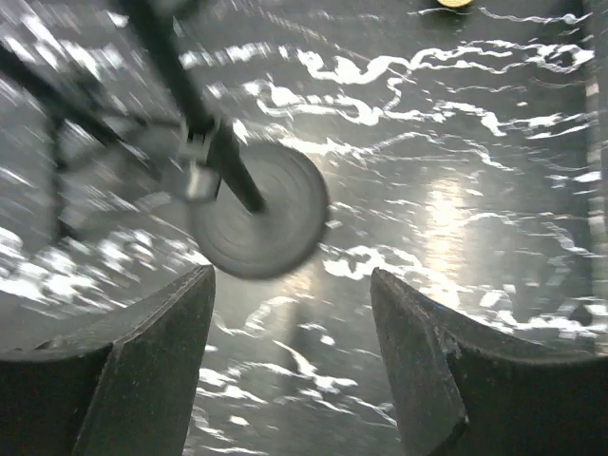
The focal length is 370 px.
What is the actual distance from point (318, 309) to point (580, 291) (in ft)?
0.64

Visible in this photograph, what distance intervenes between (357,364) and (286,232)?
116 millimetres

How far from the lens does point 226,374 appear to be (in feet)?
0.95

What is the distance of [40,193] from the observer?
1.117ft

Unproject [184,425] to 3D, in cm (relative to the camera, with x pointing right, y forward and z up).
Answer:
(-3.4, 11.2, -5.9)

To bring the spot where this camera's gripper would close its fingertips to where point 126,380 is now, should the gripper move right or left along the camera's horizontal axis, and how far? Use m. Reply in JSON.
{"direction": "left", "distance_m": 0.032}

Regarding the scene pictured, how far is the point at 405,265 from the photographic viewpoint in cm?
29.1

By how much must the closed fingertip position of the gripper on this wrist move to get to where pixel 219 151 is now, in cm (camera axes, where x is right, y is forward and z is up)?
(-3.6, 3.3, 5.7)

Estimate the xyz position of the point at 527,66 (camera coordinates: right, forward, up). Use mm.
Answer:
(197, 314, 140)

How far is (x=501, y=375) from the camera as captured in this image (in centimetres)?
5.6

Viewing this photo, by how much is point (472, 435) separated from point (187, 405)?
3.21 inches

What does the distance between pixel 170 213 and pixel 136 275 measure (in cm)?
5.9

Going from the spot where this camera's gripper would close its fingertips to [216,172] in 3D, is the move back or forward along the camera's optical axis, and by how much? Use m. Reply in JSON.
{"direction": "forward", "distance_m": 0.027}

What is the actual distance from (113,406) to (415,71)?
1.107 feet

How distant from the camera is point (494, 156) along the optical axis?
0.30 m

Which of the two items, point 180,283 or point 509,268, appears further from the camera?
point 509,268

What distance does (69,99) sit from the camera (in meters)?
0.25

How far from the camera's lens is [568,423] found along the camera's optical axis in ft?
0.15

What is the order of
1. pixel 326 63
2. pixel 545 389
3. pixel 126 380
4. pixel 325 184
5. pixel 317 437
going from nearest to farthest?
pixel 545 389, pixel 126 380, pixel 317 437, pixel 325 184, pixel 326 63

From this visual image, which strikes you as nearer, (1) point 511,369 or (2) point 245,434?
(1) point 511,369

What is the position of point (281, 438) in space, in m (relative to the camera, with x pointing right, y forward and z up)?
(-0.011, 0.276, -0.155)

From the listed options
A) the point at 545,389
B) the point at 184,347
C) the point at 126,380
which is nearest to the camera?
the point at 545,389

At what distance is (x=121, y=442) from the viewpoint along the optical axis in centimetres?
7.4

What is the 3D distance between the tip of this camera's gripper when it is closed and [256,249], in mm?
161

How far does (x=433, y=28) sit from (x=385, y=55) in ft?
0.17

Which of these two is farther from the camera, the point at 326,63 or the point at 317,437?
the point at 326,63

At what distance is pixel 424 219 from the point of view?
0.30 meters
